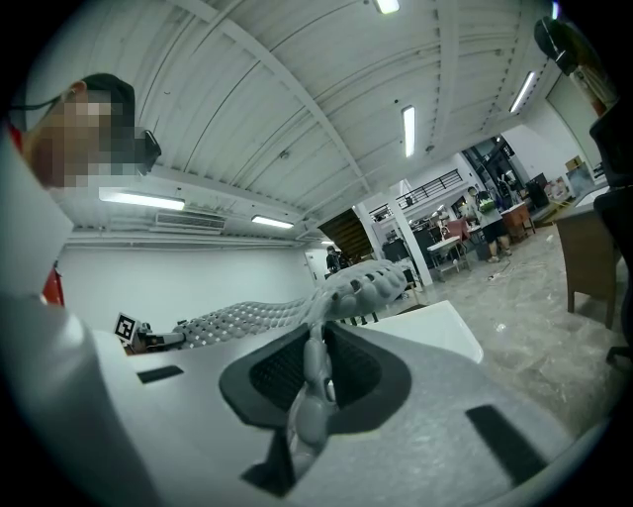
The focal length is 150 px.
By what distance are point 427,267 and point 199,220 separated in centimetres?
493.8

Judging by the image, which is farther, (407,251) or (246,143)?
(407,251)

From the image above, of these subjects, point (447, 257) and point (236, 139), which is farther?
point (447, 257)

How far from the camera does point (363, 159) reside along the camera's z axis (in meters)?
2.616

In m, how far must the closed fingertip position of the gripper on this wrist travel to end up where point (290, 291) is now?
4.683

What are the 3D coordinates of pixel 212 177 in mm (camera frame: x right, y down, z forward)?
(-1547, -1053, 1777)

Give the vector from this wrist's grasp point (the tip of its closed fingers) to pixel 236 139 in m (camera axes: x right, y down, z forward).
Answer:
(-0.973, -1.388, 1.309)

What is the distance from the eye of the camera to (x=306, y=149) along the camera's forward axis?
197.7cm

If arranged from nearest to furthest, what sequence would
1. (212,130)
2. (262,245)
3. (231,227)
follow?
(212,130) → (231,227) → (262,245)

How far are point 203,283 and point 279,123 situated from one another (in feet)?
10.418

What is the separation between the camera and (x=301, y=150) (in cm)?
196.6

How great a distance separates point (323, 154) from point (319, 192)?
3.636 ft

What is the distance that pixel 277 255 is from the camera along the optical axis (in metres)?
4.703

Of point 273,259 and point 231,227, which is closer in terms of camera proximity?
point 231,227

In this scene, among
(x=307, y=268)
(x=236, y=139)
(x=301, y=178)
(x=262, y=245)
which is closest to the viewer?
(x=236, y=139)

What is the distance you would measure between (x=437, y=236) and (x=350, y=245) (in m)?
3.766

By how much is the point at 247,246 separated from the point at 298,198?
74.83 inches

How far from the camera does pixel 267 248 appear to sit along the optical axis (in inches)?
176.74

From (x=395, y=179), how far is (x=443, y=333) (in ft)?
12.308

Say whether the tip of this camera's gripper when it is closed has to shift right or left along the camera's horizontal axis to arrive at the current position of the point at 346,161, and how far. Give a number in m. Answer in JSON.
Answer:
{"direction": "right", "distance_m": 0.541}

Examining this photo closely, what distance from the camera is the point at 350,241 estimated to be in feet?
16.853

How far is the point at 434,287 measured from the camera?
8.326 ft

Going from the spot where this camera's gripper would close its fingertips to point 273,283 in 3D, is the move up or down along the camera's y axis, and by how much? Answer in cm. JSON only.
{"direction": "down", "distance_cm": 92.2}

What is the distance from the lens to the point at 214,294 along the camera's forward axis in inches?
107.02

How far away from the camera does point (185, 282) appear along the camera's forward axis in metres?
2.323

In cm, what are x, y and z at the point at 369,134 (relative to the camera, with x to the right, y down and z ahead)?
(82.8, -187.3, 198.2)

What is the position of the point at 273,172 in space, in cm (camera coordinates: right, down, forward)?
(-73.0, -126.0, 221.8)
